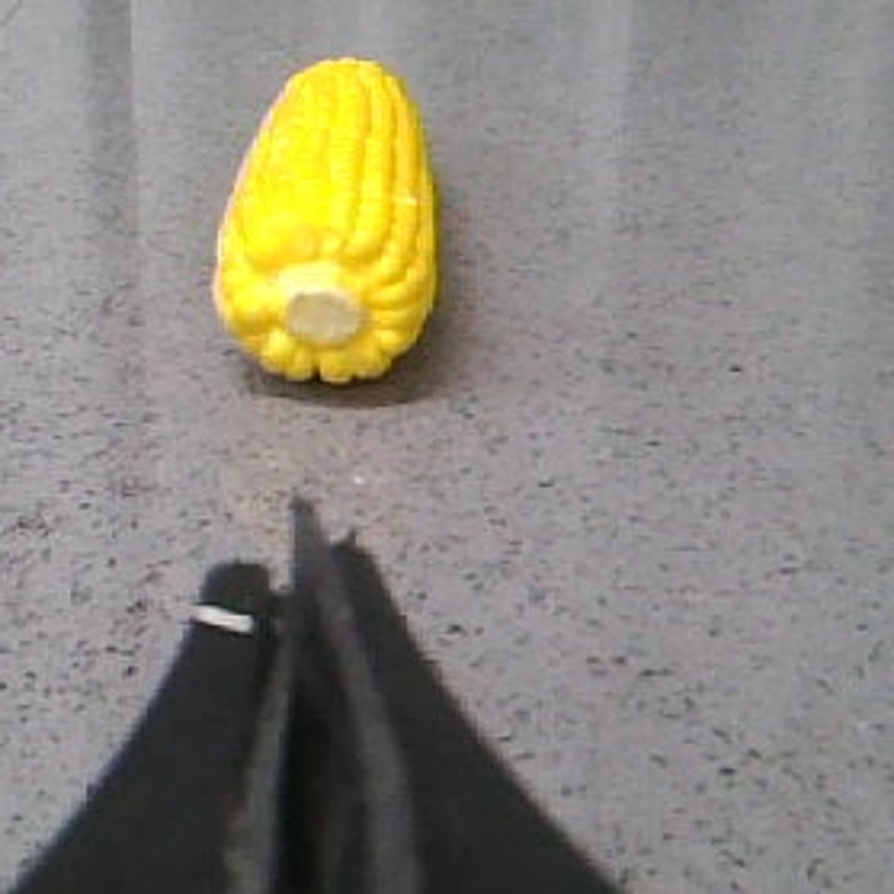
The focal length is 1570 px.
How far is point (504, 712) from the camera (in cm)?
25.7
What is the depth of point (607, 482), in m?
0.323
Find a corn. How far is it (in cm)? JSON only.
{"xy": [334, 222], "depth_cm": 34.7}
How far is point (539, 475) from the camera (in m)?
0.324
